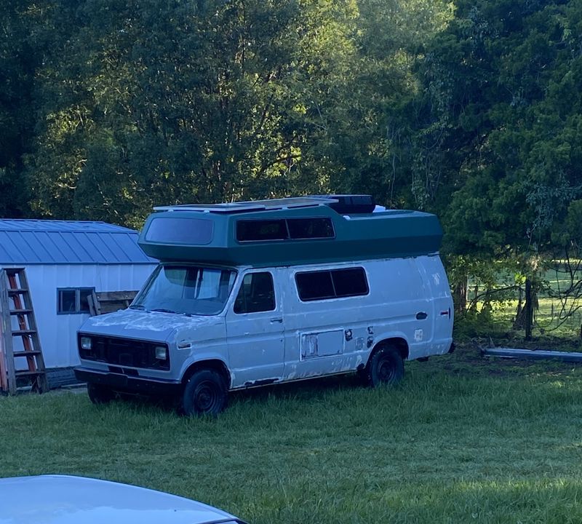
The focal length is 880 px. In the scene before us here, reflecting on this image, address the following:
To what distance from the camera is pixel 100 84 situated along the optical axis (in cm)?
2586

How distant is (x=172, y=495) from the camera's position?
11.8ft

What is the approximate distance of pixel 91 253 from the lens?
1712 cm

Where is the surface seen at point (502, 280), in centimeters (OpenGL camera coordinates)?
(535, -47, -2219)

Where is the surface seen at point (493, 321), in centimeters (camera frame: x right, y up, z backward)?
(491, -144, -2122)

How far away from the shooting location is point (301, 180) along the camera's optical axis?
24.7 meters

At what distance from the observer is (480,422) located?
34.9 ft

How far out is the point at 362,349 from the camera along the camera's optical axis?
41.8 feet

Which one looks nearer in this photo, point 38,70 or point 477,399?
point 477,399

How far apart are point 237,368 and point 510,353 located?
699 cm

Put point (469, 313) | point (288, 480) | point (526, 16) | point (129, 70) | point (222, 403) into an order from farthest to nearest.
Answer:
point (129, 70) → point (469, 313) → point (526, 16) → point (222, 403) → point (288, 480)

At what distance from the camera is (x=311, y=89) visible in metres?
23.1

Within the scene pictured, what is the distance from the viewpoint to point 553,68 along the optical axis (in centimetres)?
1576

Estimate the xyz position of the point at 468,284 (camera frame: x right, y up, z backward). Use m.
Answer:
(4.65, -0.58, -22.91)

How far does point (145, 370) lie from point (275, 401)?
194cm

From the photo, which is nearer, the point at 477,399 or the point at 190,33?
the point at 477,399

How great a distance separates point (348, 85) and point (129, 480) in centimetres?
1649

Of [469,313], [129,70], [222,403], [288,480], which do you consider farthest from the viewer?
[129,70]

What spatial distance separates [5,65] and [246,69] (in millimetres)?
9171

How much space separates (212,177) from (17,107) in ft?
27.9

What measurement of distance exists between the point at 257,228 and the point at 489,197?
585 cm

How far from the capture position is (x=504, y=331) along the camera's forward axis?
2056 centimetres

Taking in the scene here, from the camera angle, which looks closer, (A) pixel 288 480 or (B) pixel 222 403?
(A) pixel 288 480
